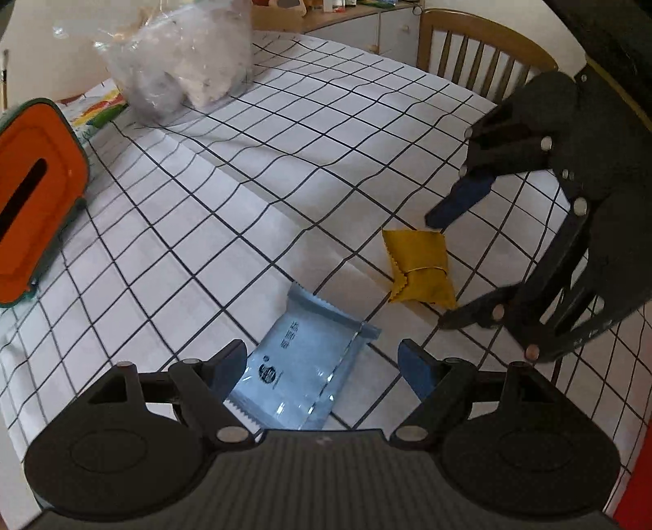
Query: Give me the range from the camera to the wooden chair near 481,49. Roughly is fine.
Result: approximately 67 centimetres
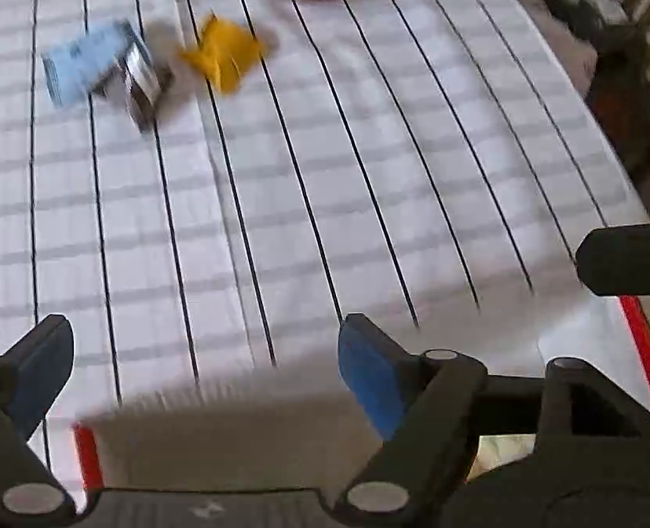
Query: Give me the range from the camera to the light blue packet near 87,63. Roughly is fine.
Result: approximately 41 centimetres
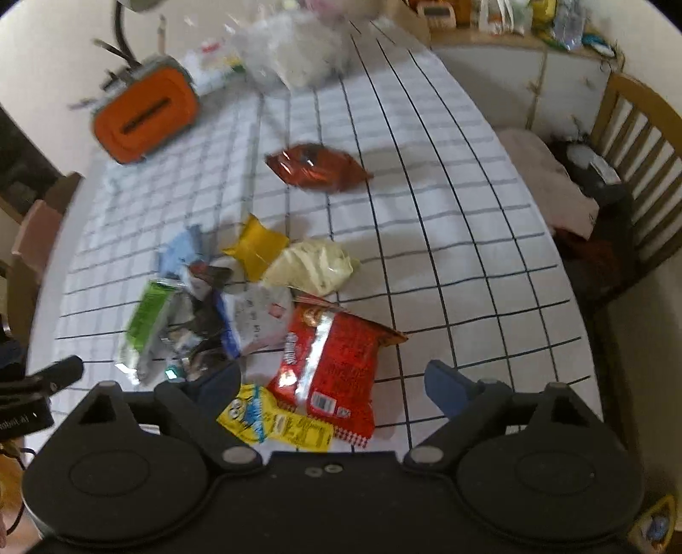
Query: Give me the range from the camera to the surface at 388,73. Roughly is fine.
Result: approximately 45 centimetres
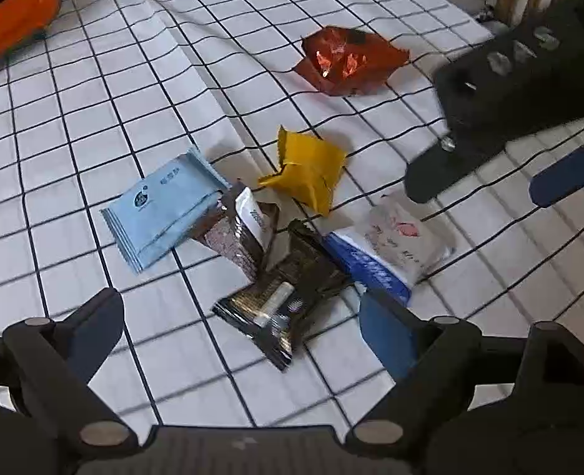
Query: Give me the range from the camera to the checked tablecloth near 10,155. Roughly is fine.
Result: approximately 34 centimetres
